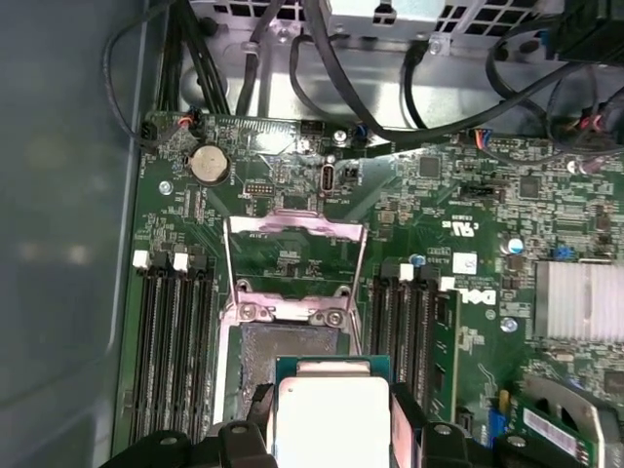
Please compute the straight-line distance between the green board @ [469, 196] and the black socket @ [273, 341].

13.6 cm

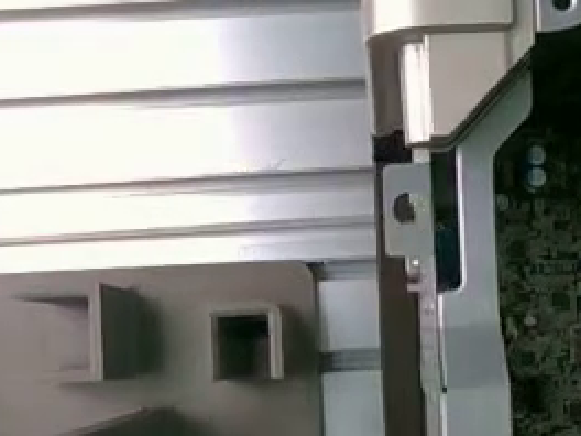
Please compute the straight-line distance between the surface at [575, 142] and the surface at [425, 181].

15.4 cm

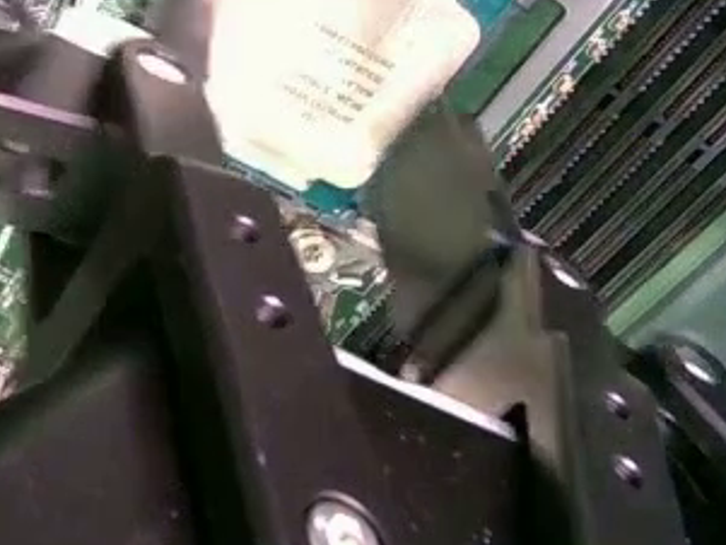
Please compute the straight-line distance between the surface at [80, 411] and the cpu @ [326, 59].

9.4 cm

